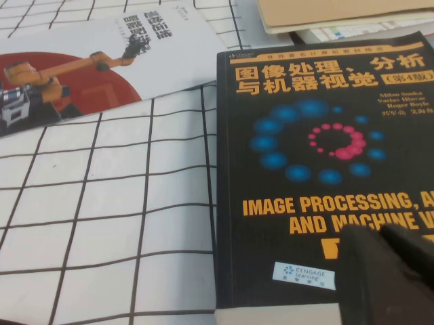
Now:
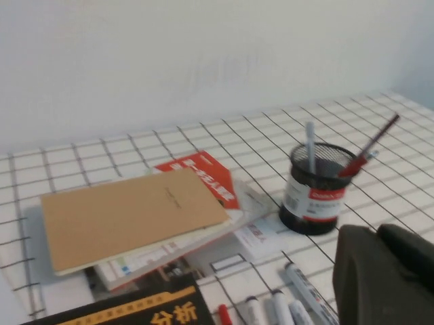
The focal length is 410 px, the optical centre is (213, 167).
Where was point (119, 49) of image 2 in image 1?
out of view
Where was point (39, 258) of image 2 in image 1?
[249, 30]
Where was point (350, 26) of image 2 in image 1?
out of view
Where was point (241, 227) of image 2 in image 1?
out of view
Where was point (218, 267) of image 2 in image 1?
out of view
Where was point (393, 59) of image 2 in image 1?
out of view
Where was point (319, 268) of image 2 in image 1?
out of view
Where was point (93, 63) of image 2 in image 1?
out of view
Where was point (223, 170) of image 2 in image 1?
out of view
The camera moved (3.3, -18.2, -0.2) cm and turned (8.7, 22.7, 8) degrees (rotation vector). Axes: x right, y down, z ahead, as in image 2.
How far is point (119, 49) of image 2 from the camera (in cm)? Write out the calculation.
Match in image 1: out of view, so can't triangulate
Depth by eye ≈ 63.6 cm
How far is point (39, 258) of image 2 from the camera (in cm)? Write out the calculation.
Match in image 1: (249, 30)
Lens distortion: small
Corrected for the turn = (249, 30) rotated by (-8.7, -22.7, -8) degrees = (68, 99)
Parallax in y = 99 - 258 = -159 px
Pixels from centre = 99 - 167 = -68 px
Depth = (focal length * move down - pixels from centre * move ahead) / parallax = (410 * (-18.2) - (-68) * (-0.2)) / (-159) = (-7462 - 13.6) / (-159) = -7475.6 / (-159) = 47.0 cm
